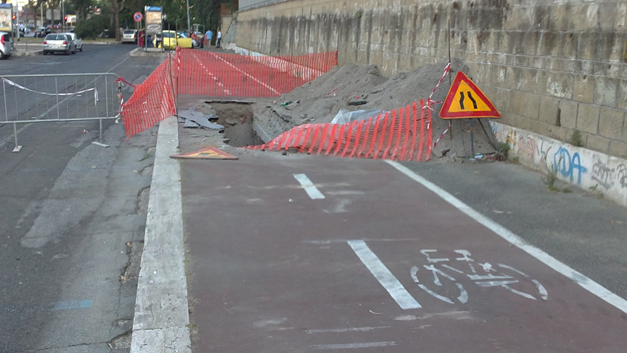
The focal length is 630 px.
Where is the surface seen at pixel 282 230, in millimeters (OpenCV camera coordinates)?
(-307, 546, 6376)

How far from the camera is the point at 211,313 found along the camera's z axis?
4.53 m

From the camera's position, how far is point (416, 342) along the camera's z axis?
4150mm

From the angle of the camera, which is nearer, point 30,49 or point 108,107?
point 108,107

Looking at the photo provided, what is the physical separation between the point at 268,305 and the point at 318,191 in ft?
11.0

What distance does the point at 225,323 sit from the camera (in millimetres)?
4368

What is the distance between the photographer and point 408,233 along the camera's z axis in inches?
251

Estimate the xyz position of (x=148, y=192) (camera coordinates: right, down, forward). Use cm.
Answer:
(-216, 21, 831)

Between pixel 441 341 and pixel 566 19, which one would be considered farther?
pixel 566 19

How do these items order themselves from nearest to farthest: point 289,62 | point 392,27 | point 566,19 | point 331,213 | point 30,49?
point 331,213
point 566,19
point 392,27
point 289,62
point 30,49

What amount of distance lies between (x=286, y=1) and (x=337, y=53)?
1113 centimetres

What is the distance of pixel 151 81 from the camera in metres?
17.8

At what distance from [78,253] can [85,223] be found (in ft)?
3.21

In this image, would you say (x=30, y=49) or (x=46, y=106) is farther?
(x=30, y=49)

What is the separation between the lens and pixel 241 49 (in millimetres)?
47919

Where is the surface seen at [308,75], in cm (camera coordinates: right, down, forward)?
(-17, -353, 2208)

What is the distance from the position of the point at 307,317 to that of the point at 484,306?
1.34m

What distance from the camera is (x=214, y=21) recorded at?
240ft

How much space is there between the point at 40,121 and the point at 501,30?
26.7 ft

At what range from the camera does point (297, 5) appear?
27.7m

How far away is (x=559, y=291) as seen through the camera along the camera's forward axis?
5.07 m

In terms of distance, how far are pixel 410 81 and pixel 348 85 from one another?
461cm

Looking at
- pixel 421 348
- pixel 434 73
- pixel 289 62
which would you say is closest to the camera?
pixel 421 348
